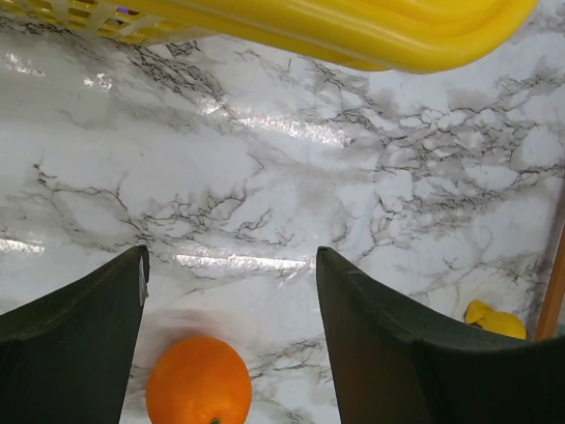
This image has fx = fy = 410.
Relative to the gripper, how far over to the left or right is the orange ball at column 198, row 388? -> Around 27 mm to the left.
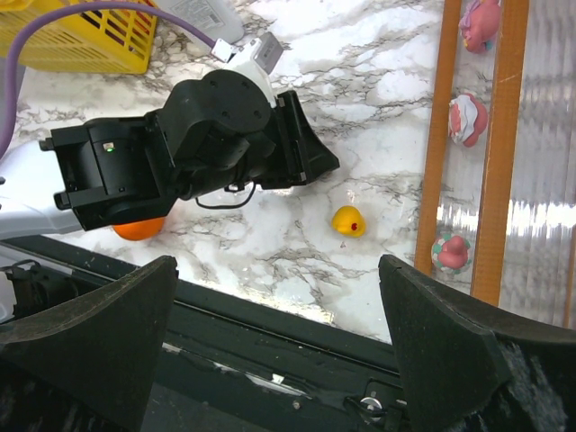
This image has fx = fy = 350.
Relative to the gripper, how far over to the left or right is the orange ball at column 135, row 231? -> Around 218 mm to the left.
